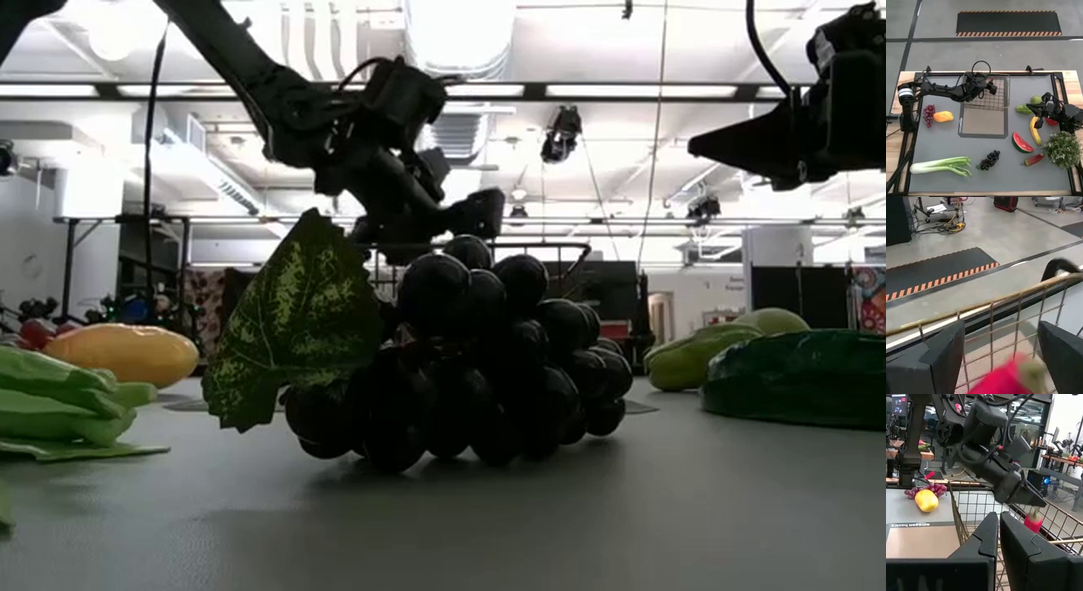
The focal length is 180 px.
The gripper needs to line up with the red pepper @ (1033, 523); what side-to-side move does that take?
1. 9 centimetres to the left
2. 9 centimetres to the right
2
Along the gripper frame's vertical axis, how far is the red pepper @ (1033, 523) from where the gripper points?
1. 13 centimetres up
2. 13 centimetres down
2
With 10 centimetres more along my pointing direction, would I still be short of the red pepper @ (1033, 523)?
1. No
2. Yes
2
